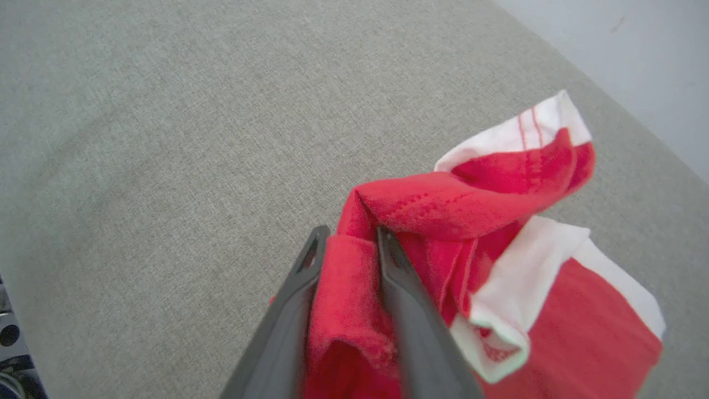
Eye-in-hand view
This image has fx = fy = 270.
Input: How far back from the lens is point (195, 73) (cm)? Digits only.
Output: 18.6
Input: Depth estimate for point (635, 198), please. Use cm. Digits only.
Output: 16.5
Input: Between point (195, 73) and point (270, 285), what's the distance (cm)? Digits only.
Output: 15.9
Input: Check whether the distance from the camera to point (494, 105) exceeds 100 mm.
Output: yes
